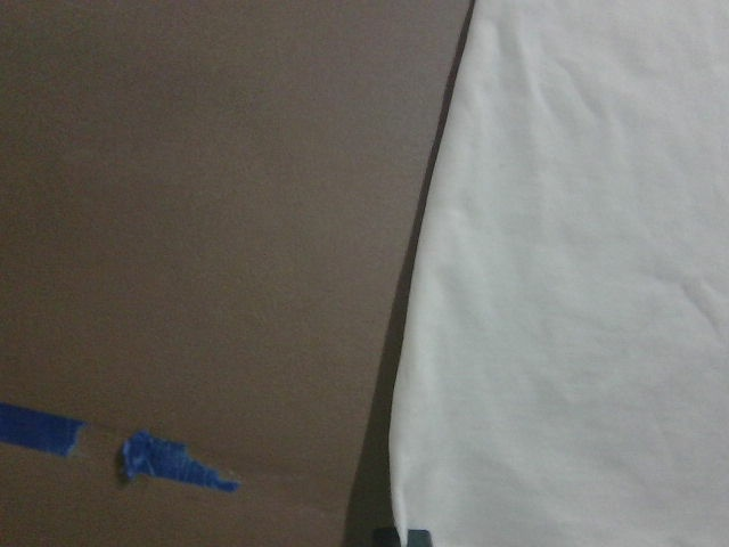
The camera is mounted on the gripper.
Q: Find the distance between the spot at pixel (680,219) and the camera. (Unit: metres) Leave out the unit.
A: 0.190
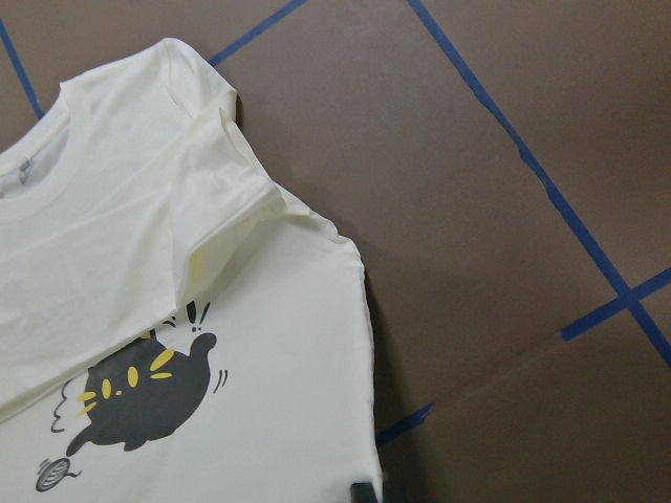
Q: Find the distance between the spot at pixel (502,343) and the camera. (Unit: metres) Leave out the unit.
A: 0.393
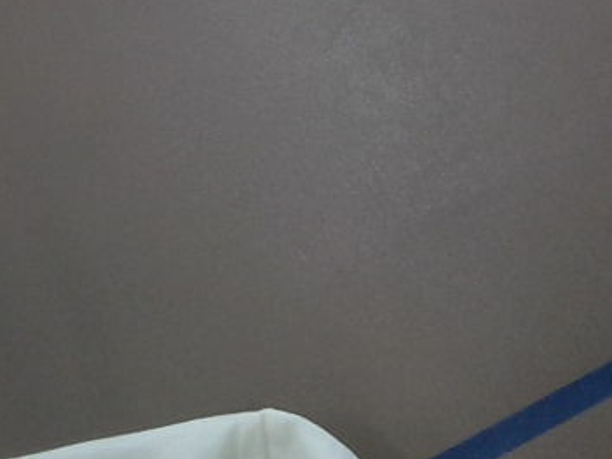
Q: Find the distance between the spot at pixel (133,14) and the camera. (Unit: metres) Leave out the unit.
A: 0.353
